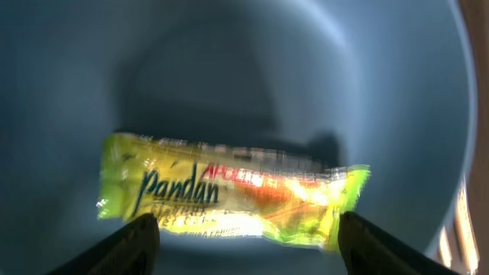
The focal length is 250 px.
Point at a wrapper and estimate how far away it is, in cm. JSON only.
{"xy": [215, 195], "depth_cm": 12.4}
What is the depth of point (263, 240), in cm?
14.2
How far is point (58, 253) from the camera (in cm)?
9.7
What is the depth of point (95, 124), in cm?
11.7
